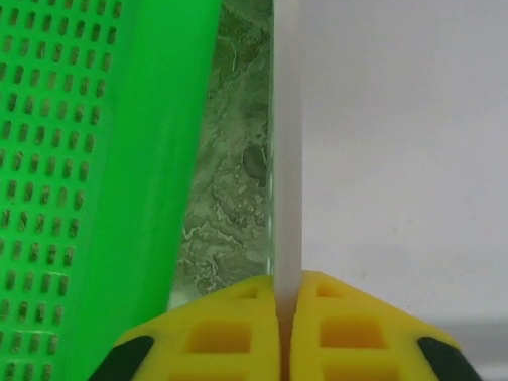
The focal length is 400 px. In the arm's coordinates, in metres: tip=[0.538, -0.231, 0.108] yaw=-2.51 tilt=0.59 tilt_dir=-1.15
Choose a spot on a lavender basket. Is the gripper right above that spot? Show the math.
Lavender basket: pixel (287, 106)
Where the gripper would land: (259, 251)
Error right in the image: about -0.002 m
Error up in the image: about 0.041 m
Image right, in the arm's axes = (cos(yaw), sin(yaw)) = (cos(-2.51), sin(-2.51)) = (-0.807, -0.590)
Image up, in the arm's axes = (-sin(yaw), cos(yaw)) = (0.590, -0.807)
Move = error right * image right + error up * image up = -0.002 * (-0.807, -0.590) + 0.041 * (0.590, -0.807) = (0.026, -0.032) m
New position = tip + move = (0.538, -0.231) + (0.026, -0.032) = (0.564, -0.263) m
Distance to move = sqrt(0.026^2 + (-0.032)^2) = 0.041 m
Lined up (within 0.02 m)? 0.041 >= 0.02, so no
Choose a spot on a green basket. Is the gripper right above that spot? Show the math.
Green basket: pixel (51, 106)
Where the gripper would land: (259, 251)
Error right in the image: about -0.088 m
Error up in the image: about 0.062 m
Image right, in the arm's axes = (cos(yaw), sin(yaw)) = (cos(-2.51), sin(-2.51)) = (-0.807, -0.590)
Image up, in the arm's axes = (-sin(yaw), cos(yaw)) = (0.590, -0.807)
Move = error right * image right + error up * image up = -0.088 * (-0.807, -0.590) + 0.062 * (0.590, -0.807) = (0.108, 0.002) m
New position = tip + move = (0.538, -0.231) + (0.108, 0.002) = (0.646, -0.229) m
Distance to move = sqrt(0.108^2 + 0.002^2) = 0.108 m
Lined up (within 0.02 m)? 0.108 >= 0.02, so no
